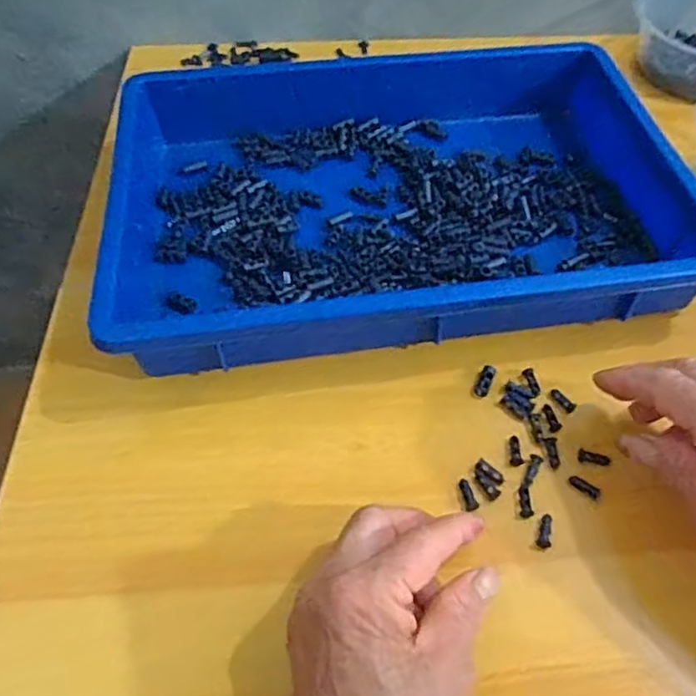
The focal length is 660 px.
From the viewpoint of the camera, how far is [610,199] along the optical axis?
0.459 metres

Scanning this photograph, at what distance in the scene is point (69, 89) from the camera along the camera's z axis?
0.637 meters

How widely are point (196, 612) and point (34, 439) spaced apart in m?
0.133

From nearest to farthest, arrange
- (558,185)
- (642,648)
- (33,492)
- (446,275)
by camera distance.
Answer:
(642,648)
(33,492)
(446,275)
(558,185)

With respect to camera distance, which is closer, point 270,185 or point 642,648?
point 642,648

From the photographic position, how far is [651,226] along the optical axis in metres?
0.430

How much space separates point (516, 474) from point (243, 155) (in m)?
0.310

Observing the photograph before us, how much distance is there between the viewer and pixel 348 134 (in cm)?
50.7

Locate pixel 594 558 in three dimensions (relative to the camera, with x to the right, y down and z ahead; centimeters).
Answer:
(12.4, 10.6, 33.4)

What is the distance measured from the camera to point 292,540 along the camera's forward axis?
34.2 cm

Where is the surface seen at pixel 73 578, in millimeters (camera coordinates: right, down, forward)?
(-128, 107, 328)

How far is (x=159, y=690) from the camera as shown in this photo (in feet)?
1.003

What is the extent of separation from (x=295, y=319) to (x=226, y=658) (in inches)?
6.84

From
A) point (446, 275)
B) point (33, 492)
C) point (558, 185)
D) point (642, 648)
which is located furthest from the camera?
point (558, 185)

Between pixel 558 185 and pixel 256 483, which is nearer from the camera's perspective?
pixel 256 483

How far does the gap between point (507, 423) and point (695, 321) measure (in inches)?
6.11

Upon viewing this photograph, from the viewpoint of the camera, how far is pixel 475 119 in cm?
51.7

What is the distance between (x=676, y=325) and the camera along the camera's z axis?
0.412 meters

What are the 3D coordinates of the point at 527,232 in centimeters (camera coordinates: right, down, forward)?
(12.5, -8.0, 44.6)

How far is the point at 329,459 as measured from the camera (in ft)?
1.207

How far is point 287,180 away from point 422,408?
0.206m

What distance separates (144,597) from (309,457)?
0.103 metres

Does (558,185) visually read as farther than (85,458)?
Yes
